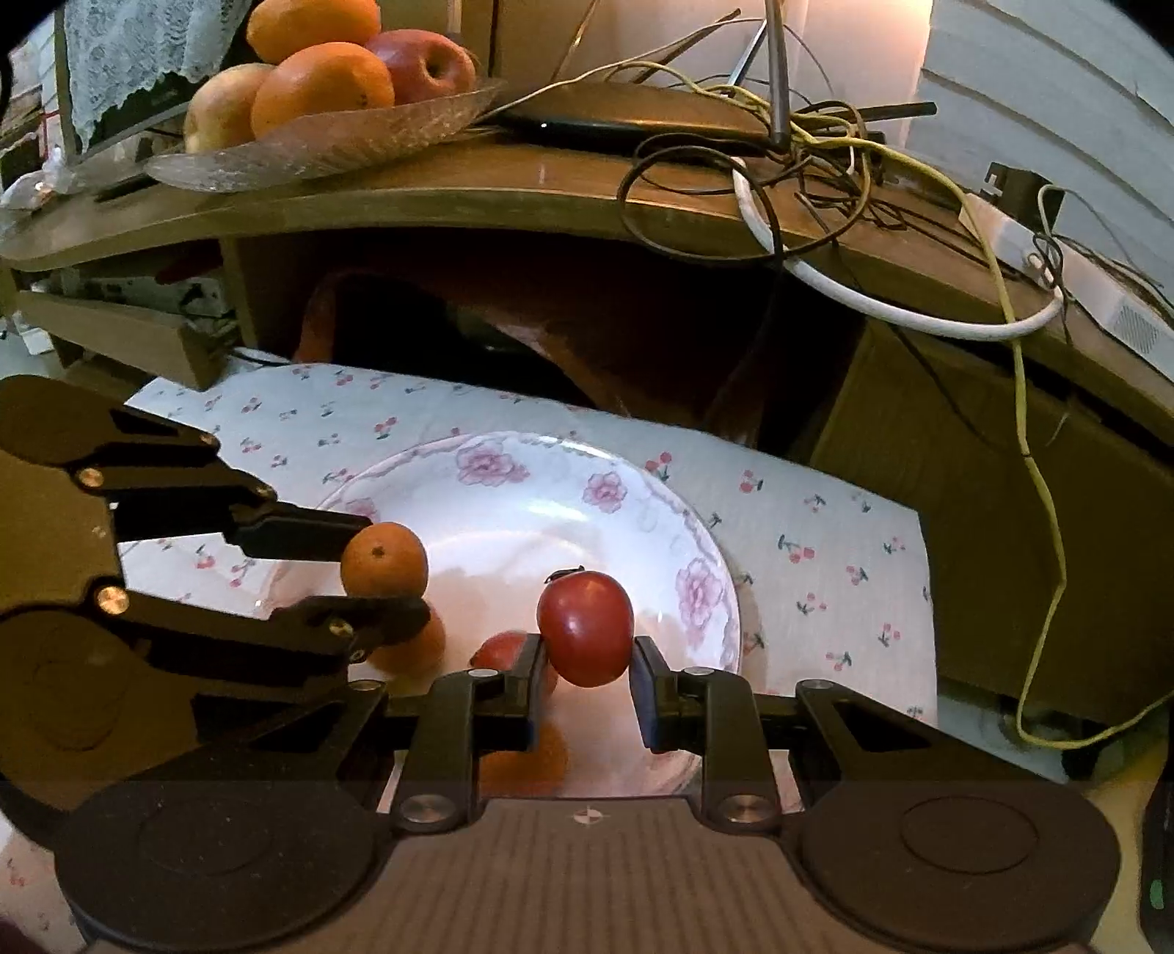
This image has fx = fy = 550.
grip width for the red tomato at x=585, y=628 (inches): 1.0
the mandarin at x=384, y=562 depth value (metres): 0.163
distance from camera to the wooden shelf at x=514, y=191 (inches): 8.5
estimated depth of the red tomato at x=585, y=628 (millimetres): 136
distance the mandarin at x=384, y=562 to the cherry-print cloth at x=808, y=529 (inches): 7.6
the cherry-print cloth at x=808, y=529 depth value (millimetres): 252
